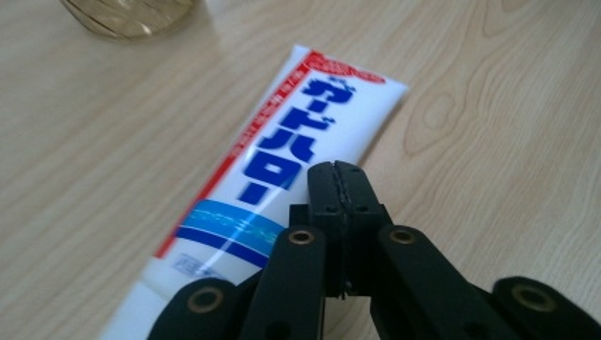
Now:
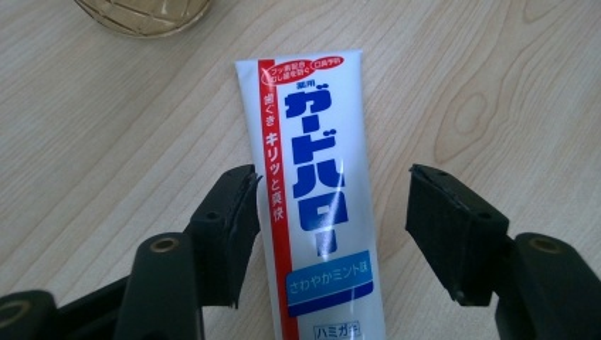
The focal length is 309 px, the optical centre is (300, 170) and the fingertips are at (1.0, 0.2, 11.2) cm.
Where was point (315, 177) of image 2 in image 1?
[287, 142]
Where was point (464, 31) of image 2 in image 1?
[428, 42]
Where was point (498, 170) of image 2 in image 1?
[472, 163]
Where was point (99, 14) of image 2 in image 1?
[85, 14]
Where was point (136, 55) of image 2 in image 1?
[115, 56]
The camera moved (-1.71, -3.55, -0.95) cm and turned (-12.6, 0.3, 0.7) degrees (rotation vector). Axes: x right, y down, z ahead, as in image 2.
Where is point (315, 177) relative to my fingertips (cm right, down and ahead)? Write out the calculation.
Same point in image 1: (287, 142)
Lens distortion: small
With the camera's turn undone = (287, 142) rotated by (12.6, -0.3, -0.7) degrees = (284, 71)
Shift in y = 71 - 177 = -106 px
Pixels from centre = 71 - 170 = -99 px
Depth = (focal length * move down - pixels from centre * move ahead) / shift = (309 * (-3.55) - (-99) * (-0.95)) / (-106) = (-1096.95 - 94.05) / (-106) = -1191 / (-106) = 11.2 cm
Right of the camera = (x - centre x) * depth / focal length = (315 - 300) * 11.2 / 309 = 0.5 cm
Down from the camera = (y - centre y) * depth / focal length = (177 - 170) * 11.2 / 309 = 0.3 cm
Offset = (right, down, depth) - fingertips = (0.5, 0.3, 11.2) - (1.0, 0.2, 11.2) = (-0.5, 0.1, 0.0) cm
Between the fingers? yes
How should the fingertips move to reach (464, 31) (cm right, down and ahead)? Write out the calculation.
Same point in image 1: (428, 42)
Lens distortion: small
With the camera's turn undone = (428, 42) rotated by (12.6, -0.3, -0.7) degrees = (440, -49)
Shift in y = -49 - 31 = -80 px
Pixels from centre = -49 - 170 = -219 px
Depth = (focal length * move down - pixels from centre * move ahead) / shift = (309 * (-3.55) - (-219) * (-0.95)) / (-80) = (-1096.95 - 208.05) / (-80) = -1305 / (-80) = 16.3 cm
Right of the camera = (x - centre x) * depth / focal length = (464 - 300) * 16.3 / 309 = 8.7 cm
Down from the camera = (y - centre y) * depth / focal length = (31 - 170) * 16.3 / 309 = -7.3 cm
Offset = (right, down, depth) - fingertips = (8.7, -7.3, 16.3) - (1.0, 0.2, 11.2) = (7.7, -7.5, 5.1) cm
Between the fingers? no
